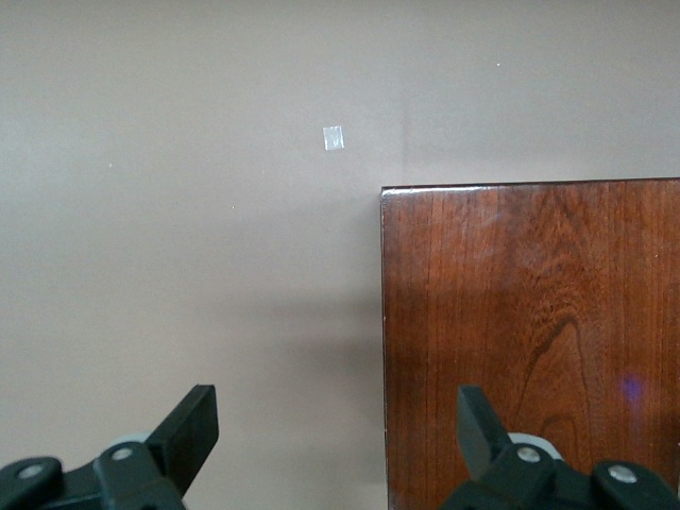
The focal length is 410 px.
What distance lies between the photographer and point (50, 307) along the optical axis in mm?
608

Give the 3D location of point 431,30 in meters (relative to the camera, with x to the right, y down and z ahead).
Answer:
(0.113, -0.292, 0.520)

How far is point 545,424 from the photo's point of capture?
1.186ft

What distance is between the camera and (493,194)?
13.34 inches

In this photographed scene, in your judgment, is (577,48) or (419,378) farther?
(577,48)

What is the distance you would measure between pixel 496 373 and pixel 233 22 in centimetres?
52.6

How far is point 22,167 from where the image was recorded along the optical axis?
0.58 meters

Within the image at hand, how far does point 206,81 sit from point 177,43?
0.06m

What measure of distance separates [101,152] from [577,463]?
67.3 cm

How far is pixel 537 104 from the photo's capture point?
523mm

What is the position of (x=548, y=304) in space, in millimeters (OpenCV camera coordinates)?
(174, 38, 348)

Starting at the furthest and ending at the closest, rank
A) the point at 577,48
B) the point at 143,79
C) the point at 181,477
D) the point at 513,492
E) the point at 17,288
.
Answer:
the point at 17,288 > the point at 143,79 > the point at 577,48 > the point at 181,477 > the point at 513,492

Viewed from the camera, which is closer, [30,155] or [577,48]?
[577,48]

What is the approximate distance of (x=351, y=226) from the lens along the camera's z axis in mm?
560

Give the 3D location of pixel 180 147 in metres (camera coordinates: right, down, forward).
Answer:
(-0.224, -0.154, 0.562)

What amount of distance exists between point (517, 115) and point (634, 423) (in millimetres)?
372

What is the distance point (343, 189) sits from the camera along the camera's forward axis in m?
0.55

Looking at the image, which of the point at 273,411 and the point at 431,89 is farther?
the point at 273,411

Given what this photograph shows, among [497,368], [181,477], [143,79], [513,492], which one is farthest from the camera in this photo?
[143,79]

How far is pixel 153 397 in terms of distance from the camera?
24.20 inches

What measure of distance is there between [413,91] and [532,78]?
0.15m

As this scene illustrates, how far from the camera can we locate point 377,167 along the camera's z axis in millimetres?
548

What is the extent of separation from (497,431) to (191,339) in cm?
55.4
